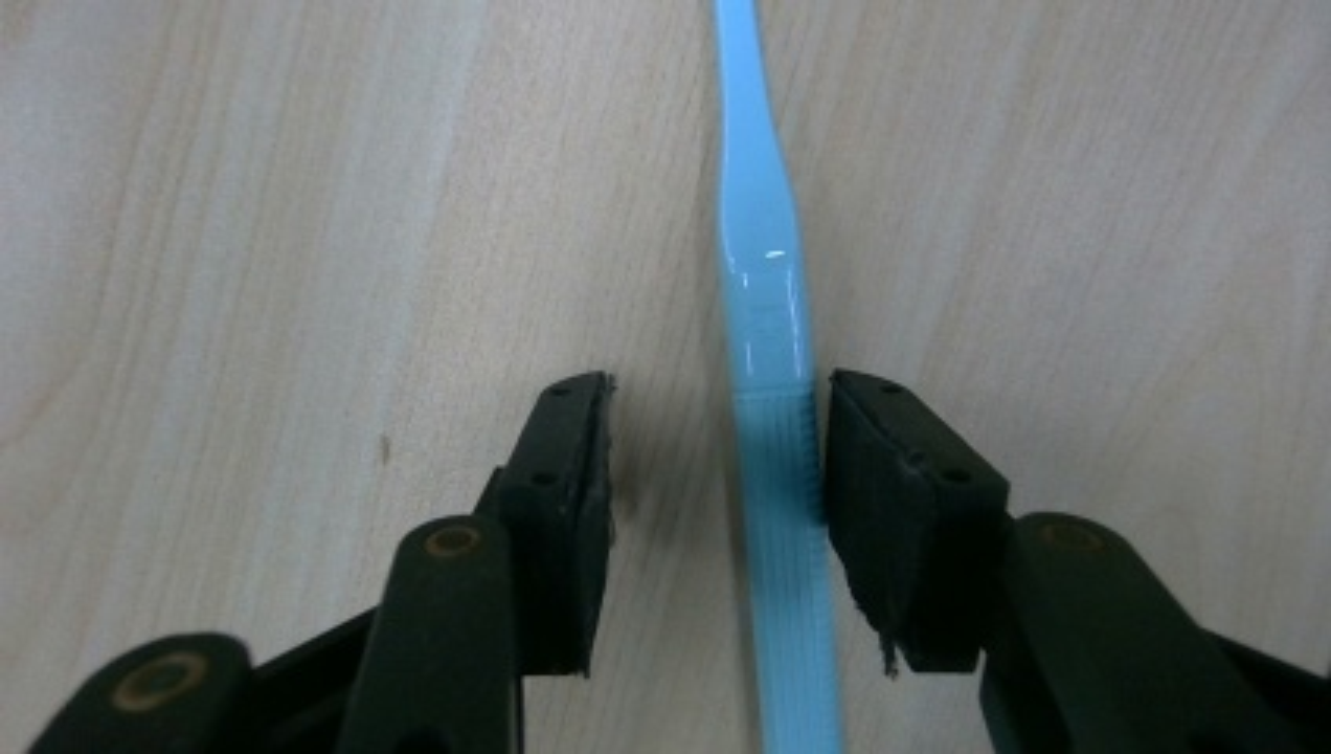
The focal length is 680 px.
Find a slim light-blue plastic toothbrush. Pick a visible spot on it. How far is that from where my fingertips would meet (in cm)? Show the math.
Where the fingertips would meet: pixel (727, 416), depth ≈ 11.2 cm
Slim light-blue plastic toothbrush: pixel (761, 284), depth ≈ 10.0 cm
Ahead = object depth − fingertip depth = 10.0 − 11.2 = -1.2 cm
Right of the fingertips ≈ 0.4 cm
Down from the fingertips ≈ -2.0 cm
Straight-line distance = √(ahead² + right² + down²) = √((-1.2)² + 0.4² + (-2.0)²) = 2.4 cm
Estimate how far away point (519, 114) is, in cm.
10.4
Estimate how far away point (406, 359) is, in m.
0.11
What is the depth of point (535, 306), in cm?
10.7
